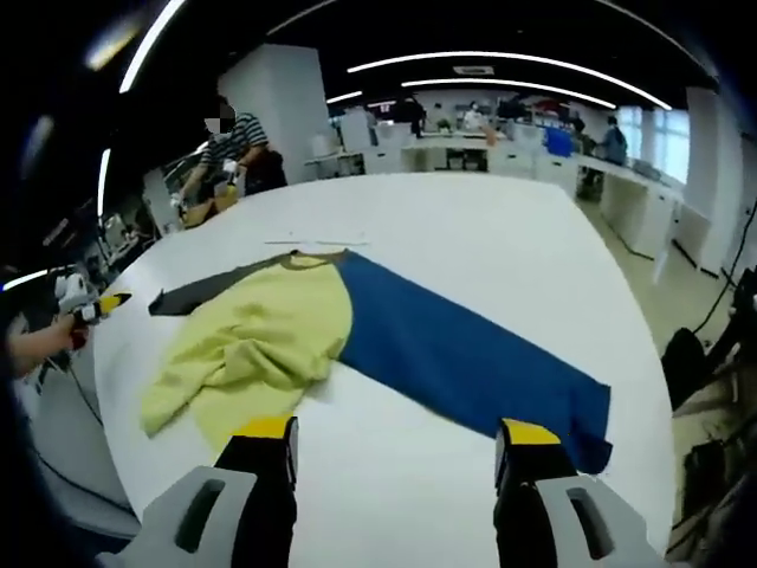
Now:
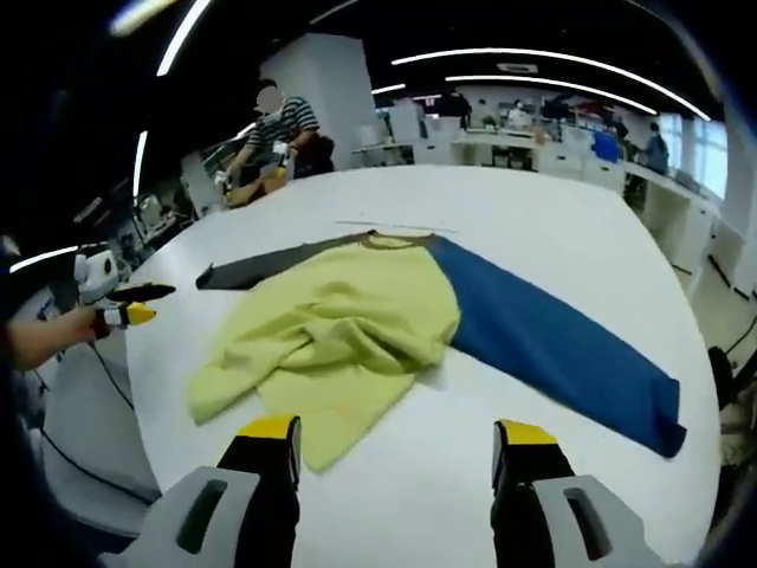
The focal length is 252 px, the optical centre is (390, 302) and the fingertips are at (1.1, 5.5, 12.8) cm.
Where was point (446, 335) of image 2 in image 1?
[333, 351]
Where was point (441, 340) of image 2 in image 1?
[327, 356]
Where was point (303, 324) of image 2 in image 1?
[224, 346]
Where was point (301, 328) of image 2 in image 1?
[222, 349]
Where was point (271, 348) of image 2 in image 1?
[198, 368]
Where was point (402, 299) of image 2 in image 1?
[302, 318]
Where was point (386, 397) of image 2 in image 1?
[278, 409]
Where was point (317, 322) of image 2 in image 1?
[233, 343]
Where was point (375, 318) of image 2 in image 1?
[269, 339]
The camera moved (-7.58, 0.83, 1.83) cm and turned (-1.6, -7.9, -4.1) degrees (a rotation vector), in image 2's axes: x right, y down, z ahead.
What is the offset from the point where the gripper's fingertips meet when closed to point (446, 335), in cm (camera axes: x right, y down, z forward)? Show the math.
In image 1: (333, 351)
Lens distortion: small
Without the rotation = (333, 351) rotated by (1.6, 7.9, 4.1) degrees = (366, 340)
Parallax in x = 366 - 446 = -80 px
Pixels from centre = 366 - 390 = -24 px
Depth = (focal length * move right - pixels from centre * move ahead) / parallax = (252 * (-7.58) - (-24) * 1.83) / (-80) = (-1910.16 - (-43.92)) / (-80) = -1866.24 / (-80) = 23.3 cm
Right of the camera = (x - centre x) * depth / focal length = (446 - 390) * 23.3 / 252 = 5.2 cm
Down from the camera = (y - centre y) * depth / focal length = (335 - 302) * 23.3 / 252 = 3.1 cm
Offset = (right, down, depth) - fingertips = (5.2, 3.1, 23.3) - (1.1, 5.5, 12.8) = (4.1, -2.4, 10.5) cm
Between the fingers? no
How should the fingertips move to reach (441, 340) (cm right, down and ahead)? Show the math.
In image 1: (327, 356)
Lens distortion: small
Without the rotation = (327, 356) rotated by (1.6, 7.9, 4.1) degrees = (360, 344)
Parallax in x = 360 - 441 = -81 px
Pixels from centre = 360 - 390 = -30 px
Depth = (focal length * move right - pixels from centre * move ahead) / parallax = (252 * (-7.58) - (-30) * 1.83) / (-81) = (-1910.16 - (-54.9)) / (-81) = -1855.26 / (-81) = 22.9 cm
Right of the camera = (x - centre x) * depth / focal length = (441 - 390) * 22.9 / 252 = 4.6 cm
Down from the camera = (y - centre y) * depth / focal length = (340 - 302) * 22.9 / 252 = 3.5 cm
Offset = (right, down, depth) - fingertips = (4.6, 3.5, 22.9) - (1.1, 5.5, 12.8) = (3.5, -2.0, 10.1) cm
Between the fingers? no
